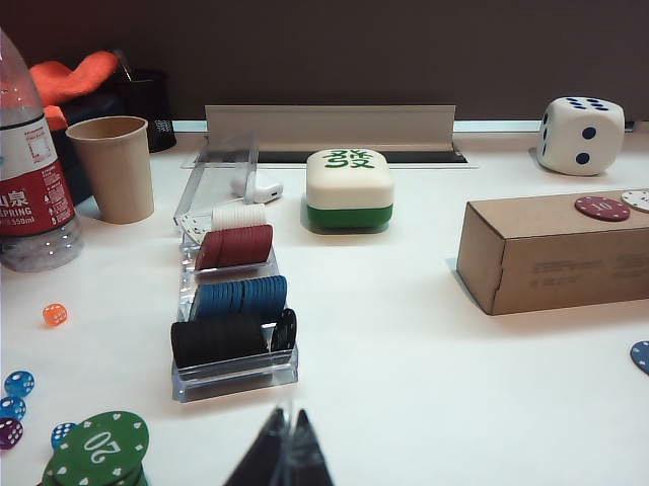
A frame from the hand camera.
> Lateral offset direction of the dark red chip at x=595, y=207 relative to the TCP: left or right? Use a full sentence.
To center on the dark red chip at x=595, y=207, the arm must translate right.
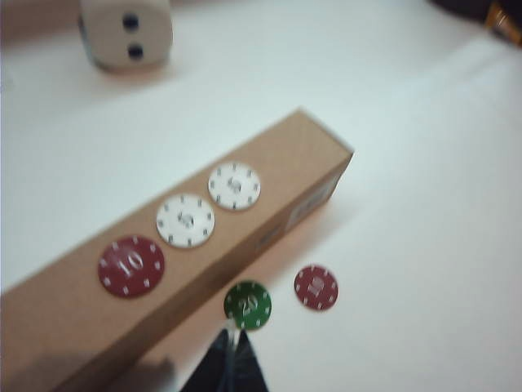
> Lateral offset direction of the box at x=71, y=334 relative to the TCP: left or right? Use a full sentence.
To center on the box at x=71, y=334, the arm must translate left.
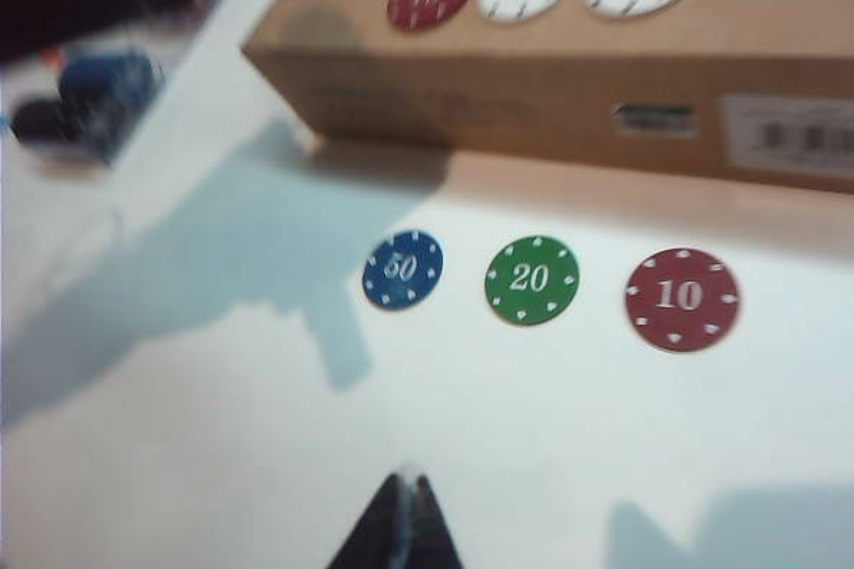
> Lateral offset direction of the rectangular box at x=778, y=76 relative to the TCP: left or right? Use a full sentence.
To center on the rectangular box at x=778, y=76, the arm must translate right.
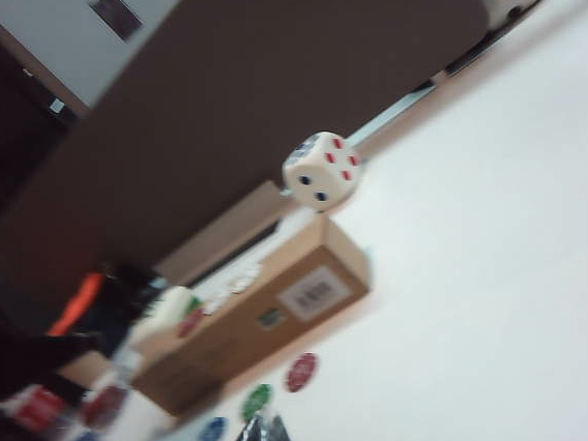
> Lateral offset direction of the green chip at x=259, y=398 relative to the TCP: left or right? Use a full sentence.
To center on the green chip at x=259, y=398, the arm must translate left.
